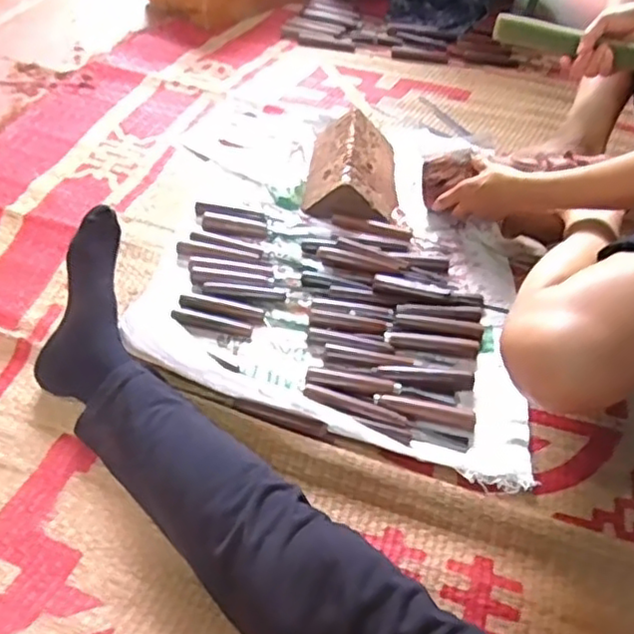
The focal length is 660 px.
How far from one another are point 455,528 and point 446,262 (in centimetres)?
36.8

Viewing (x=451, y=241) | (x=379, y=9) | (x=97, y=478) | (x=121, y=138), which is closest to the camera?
(x=97, y=478)

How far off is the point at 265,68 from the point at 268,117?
0.187 meters

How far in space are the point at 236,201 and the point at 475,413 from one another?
0.464 meters

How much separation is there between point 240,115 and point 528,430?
70.2 centimetres

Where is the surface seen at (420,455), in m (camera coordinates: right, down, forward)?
(0.109, 0.147, 0.701)

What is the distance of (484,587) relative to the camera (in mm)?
618

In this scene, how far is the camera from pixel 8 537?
0.629 metres

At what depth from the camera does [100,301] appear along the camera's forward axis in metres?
0.715

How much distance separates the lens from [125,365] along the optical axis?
2.250ft

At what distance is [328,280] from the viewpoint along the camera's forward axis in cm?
86.5

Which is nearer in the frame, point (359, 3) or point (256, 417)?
point (256, 417)

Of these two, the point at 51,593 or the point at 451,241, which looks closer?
the point at 51,593

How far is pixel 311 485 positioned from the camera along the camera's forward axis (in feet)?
2.235

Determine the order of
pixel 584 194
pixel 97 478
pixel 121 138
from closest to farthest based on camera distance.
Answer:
pixel 97 478 < pixel 584 194 < pixel 121 138

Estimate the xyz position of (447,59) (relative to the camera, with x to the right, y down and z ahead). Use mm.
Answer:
(256, -507, 1299)

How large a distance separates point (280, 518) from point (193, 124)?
2.461ft

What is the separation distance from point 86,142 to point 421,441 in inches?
28.31

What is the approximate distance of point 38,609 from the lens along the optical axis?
23.10 inches

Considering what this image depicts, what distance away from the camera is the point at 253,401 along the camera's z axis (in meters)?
0.717

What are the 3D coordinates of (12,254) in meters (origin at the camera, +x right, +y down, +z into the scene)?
(-0.404, -0.083, 0.875)

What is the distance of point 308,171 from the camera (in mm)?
1015

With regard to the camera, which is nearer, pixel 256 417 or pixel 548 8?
pixel 256 417
